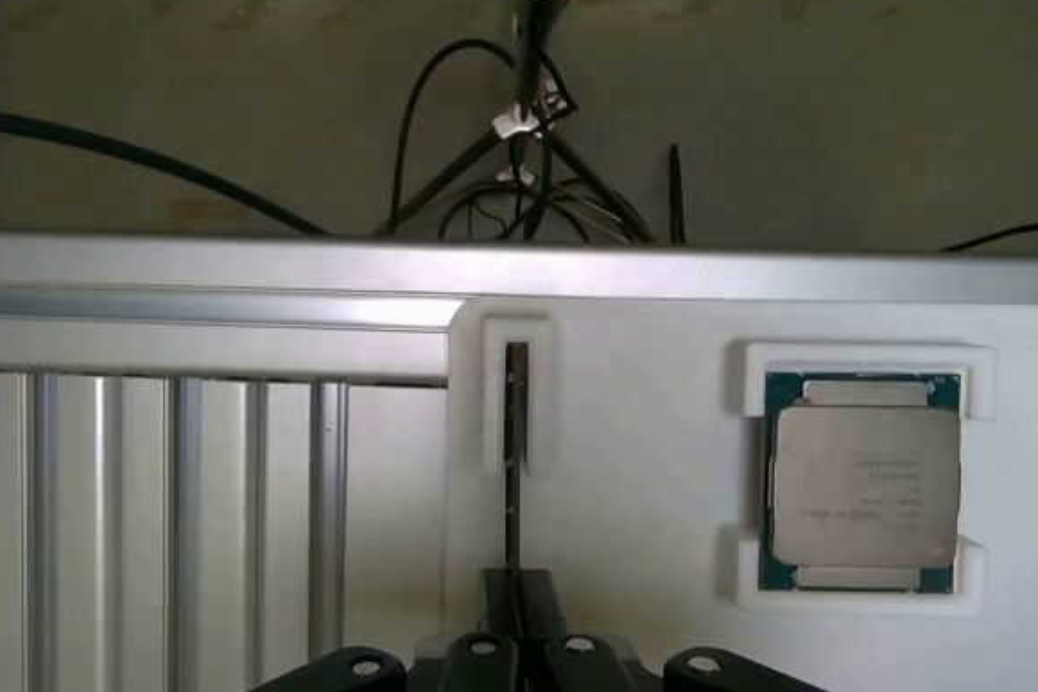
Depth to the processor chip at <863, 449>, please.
Roughly 16 centimetres from the viewpoint.

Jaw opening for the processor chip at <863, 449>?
About 4 centimetres across.

